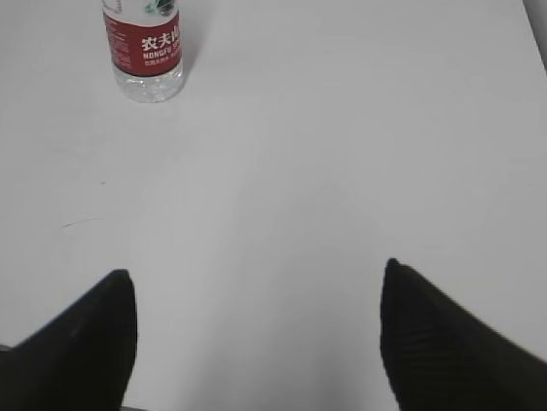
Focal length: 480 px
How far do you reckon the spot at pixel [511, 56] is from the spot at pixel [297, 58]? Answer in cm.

About 25cm

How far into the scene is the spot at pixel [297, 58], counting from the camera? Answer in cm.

About 51cm

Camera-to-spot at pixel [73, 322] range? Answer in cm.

About 9cm

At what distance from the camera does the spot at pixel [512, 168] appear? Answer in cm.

About 46cm

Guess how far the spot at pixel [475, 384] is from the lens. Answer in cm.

About 7cm

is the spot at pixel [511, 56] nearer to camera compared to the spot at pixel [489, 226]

No

